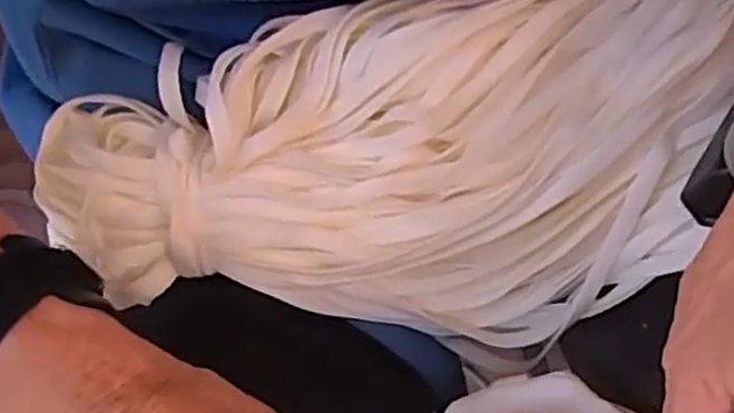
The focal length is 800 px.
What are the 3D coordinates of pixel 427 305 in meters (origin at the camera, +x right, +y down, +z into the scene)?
(0.027, 0.043, 0.345)

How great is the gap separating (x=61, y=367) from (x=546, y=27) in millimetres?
220

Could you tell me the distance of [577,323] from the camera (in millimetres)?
360

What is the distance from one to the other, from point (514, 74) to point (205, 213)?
13.4cm

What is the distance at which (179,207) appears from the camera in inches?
12.27

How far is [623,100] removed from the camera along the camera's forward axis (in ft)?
1.05

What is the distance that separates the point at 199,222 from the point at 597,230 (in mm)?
162

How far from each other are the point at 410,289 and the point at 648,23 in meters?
0.15

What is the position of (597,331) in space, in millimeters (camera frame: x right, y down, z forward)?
(104, 56, 352)

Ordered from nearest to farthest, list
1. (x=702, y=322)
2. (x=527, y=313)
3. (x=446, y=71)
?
1. (x=702, y=322)
2. (x=446, y=71)
3. (x=527, y=313)

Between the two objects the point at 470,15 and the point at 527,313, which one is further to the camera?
the point at 527,313

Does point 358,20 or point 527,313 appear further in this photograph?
point 527,313

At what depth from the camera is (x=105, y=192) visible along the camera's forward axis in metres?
0.31

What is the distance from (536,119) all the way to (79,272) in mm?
180

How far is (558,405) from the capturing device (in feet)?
1.04

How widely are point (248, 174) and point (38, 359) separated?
11.0cm

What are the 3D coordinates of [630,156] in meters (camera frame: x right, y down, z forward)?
(0.107, -0.020, 0.321)

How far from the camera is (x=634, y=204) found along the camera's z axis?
325mm

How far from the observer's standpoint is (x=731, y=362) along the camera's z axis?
21.2 cm

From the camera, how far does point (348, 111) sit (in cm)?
32.1

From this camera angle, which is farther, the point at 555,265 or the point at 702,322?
the point at 555,265

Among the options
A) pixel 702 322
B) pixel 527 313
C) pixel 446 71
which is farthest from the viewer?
pixel 527 313

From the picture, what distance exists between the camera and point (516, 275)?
13.44 inches
